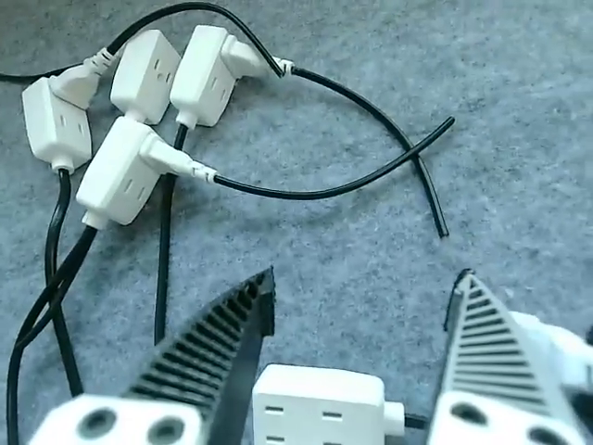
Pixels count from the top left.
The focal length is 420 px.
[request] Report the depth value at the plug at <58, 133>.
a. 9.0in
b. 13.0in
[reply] a
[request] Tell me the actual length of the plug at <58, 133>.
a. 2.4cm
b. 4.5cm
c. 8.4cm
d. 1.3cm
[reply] b
